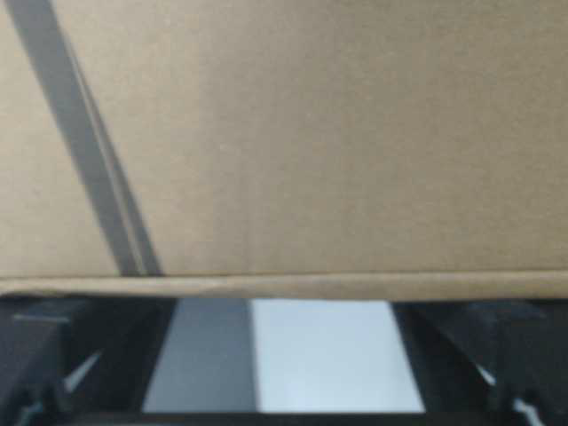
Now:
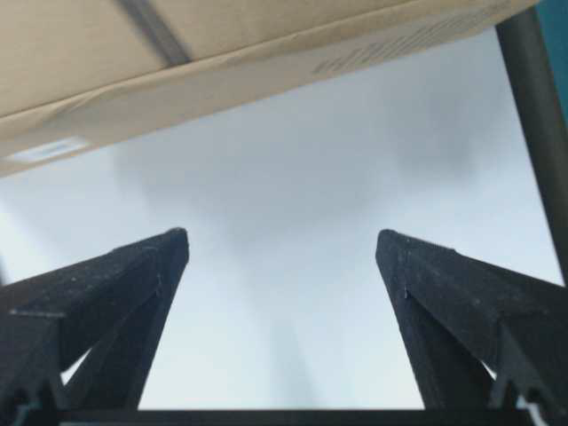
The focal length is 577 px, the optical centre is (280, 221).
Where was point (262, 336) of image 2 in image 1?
out of view
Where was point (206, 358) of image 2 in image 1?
out of view
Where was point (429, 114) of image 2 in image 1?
out of view
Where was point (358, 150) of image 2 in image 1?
out of view
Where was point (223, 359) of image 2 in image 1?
out of view
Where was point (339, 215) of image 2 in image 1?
out of view
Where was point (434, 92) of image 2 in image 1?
out of view
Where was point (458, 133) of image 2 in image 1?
out of view
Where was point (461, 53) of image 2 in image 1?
out of view
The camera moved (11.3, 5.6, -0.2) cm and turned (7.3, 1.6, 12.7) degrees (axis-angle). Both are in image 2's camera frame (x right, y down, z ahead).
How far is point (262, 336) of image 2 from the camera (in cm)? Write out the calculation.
In image 1: out of view, so can't triangulate
Depth by eye ≈ 25.1 cm
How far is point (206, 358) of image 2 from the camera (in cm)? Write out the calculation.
In image 1: out of view, so can't triangulate
Depth by eye ≈ 24.8 cm
